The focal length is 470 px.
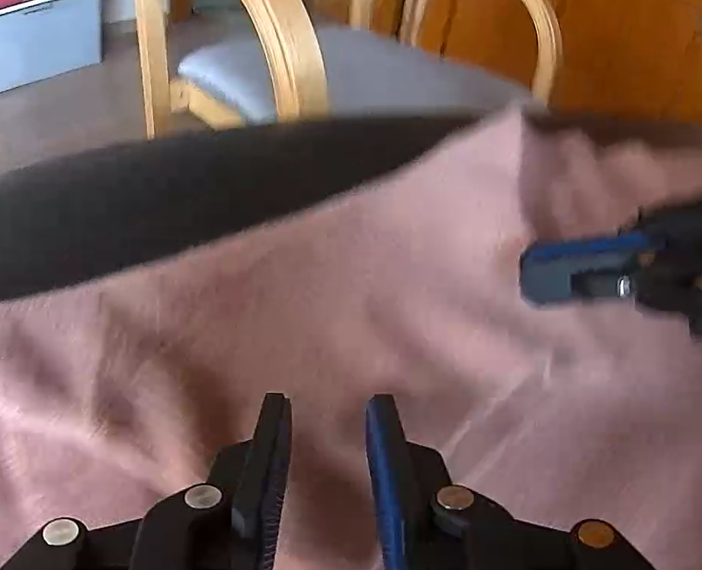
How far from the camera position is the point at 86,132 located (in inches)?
48.81

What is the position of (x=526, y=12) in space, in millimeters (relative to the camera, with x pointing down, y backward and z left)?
(-785, -1133, -517)

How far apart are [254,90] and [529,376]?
1.634 ft

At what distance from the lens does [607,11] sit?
92.1cm

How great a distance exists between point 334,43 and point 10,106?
1.43 meters

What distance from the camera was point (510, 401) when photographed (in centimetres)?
16.7

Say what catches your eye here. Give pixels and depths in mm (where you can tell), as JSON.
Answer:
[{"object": "pink knitted sweater", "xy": [262, 360]}, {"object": "wooden armchair", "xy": [254, 2]}, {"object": "dark round table", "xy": [33, 223], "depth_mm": 194}]

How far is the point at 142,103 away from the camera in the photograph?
1.39 m

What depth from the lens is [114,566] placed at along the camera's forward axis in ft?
0.20

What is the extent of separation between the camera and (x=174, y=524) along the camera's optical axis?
0.07 meters

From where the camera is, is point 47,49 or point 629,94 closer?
point 629,94

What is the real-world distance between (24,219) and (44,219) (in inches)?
0.49

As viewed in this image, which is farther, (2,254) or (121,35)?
(121,35)

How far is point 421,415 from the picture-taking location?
158 mm

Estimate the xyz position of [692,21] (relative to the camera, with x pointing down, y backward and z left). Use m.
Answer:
(-0.597, -0.740, -0.794)

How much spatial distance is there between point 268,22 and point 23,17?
1665 millimetres

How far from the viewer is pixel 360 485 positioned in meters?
0.14

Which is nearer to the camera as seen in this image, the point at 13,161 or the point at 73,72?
the point at 13,161
